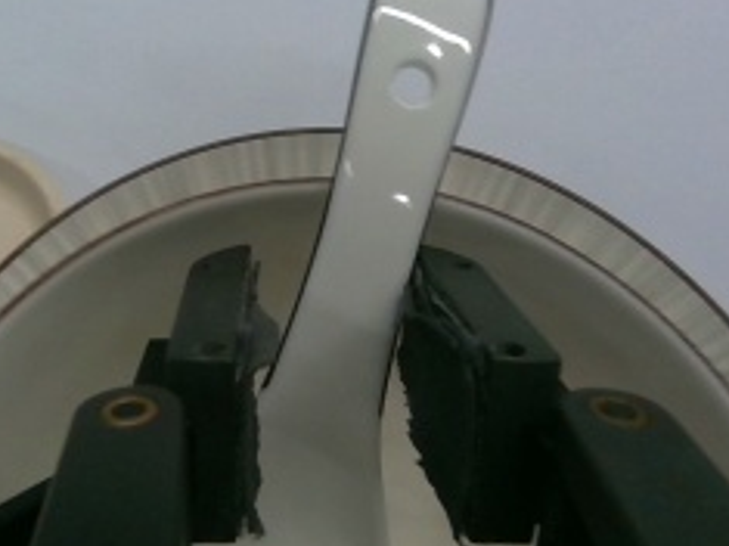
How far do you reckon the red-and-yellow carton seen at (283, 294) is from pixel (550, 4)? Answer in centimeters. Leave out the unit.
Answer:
Not in the image
Length of the straight line joining pixel (649, 302) and the pale blue table seen at (4, 17)? Answer in centimeters. Leave out the unit.
Answer:
20.1
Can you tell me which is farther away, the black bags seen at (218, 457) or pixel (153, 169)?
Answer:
Not in the image
